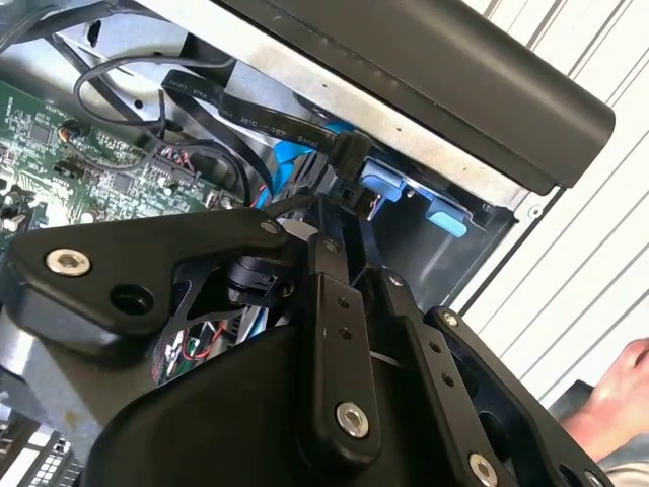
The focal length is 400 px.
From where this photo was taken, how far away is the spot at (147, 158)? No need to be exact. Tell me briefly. About 278 mm.
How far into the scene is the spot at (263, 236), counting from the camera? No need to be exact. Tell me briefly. Its depth is about 108 mm.
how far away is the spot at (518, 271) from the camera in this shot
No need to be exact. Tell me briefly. The spot at (518, 271) sits about 352 mm away.
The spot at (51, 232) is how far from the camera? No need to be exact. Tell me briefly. Depth: 73 mm.
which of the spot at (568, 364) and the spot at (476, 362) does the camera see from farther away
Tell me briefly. Probably the spot at (568, 364).
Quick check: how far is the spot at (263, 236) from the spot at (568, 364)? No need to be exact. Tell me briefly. That's roughly 420 mm.
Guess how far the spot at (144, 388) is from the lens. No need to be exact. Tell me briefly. About 67 mm from the camera.
